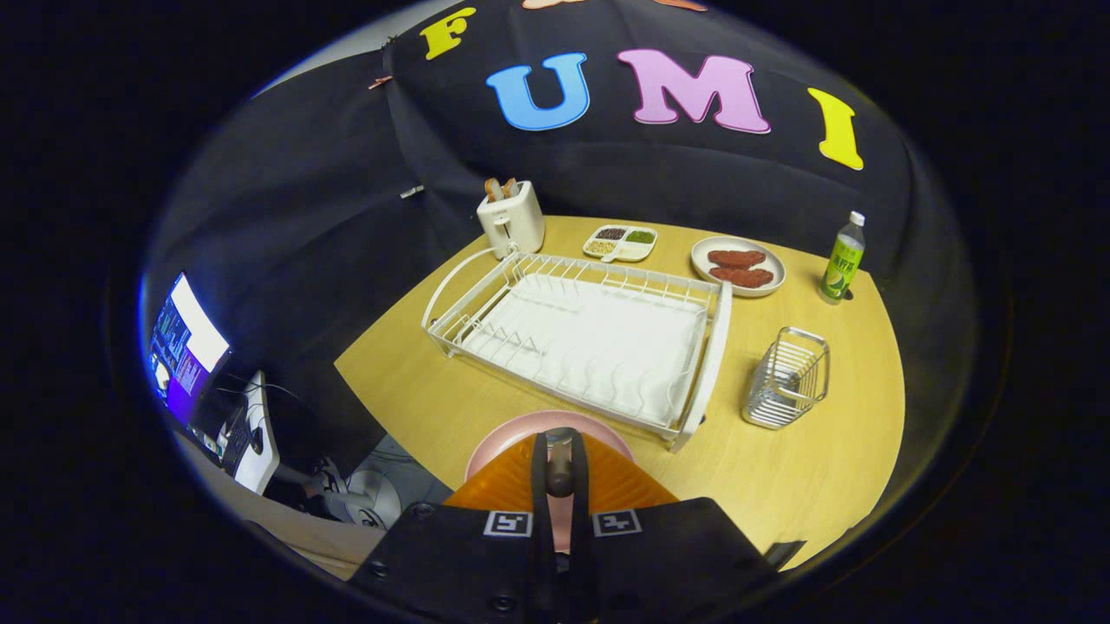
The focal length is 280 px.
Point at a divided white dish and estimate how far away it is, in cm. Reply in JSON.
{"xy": [620, 243], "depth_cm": 60.2}
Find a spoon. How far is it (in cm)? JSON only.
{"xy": [559, 464], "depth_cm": 10.7}
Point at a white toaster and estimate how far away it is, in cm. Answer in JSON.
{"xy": [511, 220], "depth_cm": 55.5}
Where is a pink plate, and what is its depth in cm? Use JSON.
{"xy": [512, 434], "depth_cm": 32.0}
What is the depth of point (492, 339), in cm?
45.8
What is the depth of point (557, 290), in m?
0.51
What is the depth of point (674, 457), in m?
0.26
